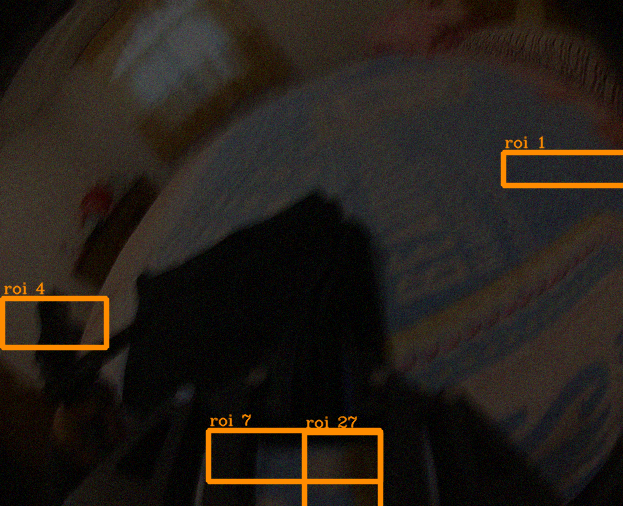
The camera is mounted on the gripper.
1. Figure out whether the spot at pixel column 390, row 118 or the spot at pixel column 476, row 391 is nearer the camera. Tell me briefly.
It's the spot at pixel column 476, row 391.
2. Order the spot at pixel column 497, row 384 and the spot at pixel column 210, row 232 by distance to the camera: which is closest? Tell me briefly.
Should be the spot at pixel column 497, row 384.
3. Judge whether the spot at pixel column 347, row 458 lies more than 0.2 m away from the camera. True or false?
False.
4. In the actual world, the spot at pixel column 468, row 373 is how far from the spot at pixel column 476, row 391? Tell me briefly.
That's roughly 0.011 m.
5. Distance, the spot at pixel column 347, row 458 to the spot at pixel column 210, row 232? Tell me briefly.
My estimate is 0.318 m.
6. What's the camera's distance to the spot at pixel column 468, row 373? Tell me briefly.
Approximately 0.090 m.
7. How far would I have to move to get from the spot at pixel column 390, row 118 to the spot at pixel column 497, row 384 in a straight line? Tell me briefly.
0.319 m
